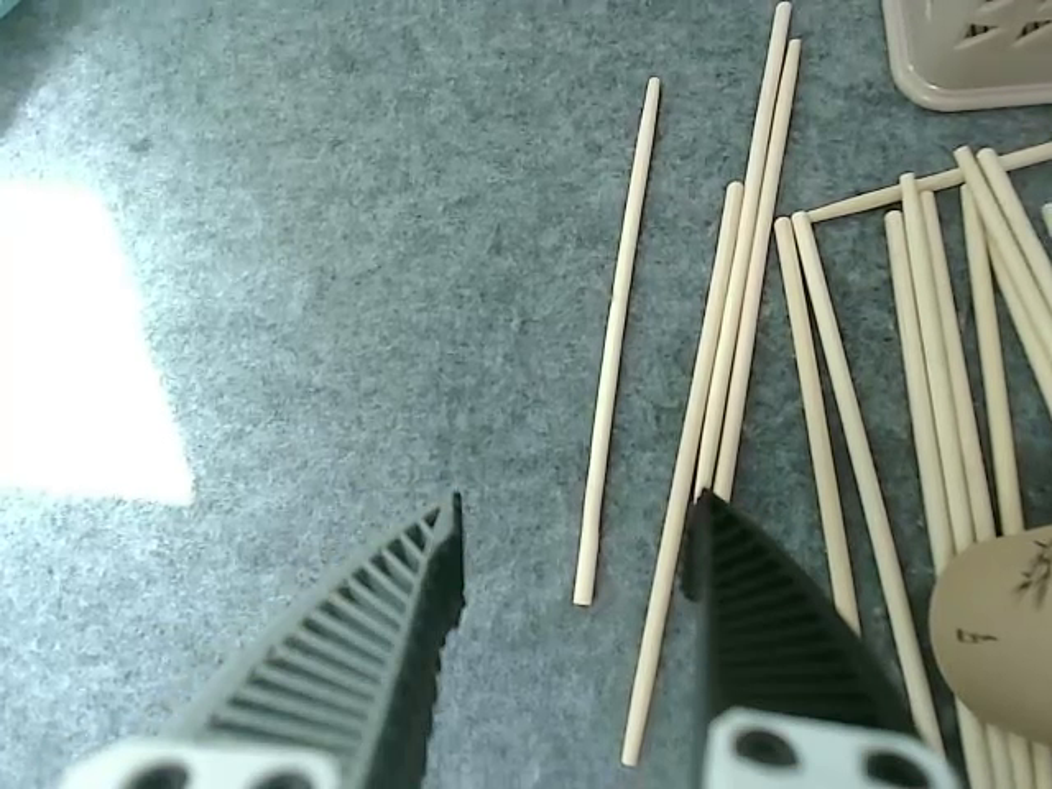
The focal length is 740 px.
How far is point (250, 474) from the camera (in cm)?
26.7
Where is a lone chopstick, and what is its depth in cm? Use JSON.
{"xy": [613, 346], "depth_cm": 25.5}
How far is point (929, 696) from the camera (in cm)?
21.2
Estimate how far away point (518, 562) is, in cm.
24.2
